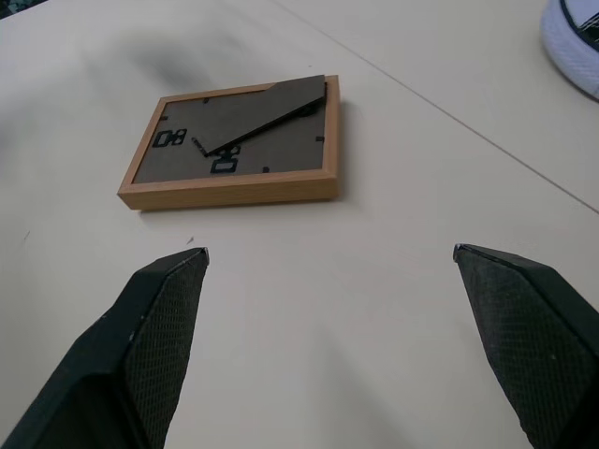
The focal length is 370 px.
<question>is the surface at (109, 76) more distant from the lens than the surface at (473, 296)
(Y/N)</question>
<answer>Y</answer>
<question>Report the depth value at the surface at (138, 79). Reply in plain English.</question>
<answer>40.8 cm from the camera.</answer>
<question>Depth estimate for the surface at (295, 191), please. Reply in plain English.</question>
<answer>That's 25.3 cm.</answer>
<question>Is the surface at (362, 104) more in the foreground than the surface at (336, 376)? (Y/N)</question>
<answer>N</answer>
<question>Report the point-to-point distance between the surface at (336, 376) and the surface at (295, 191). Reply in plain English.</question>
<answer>Around 12.2 cm.</answer>
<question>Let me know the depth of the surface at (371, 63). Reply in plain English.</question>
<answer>Around 34.6 cm.</answer>
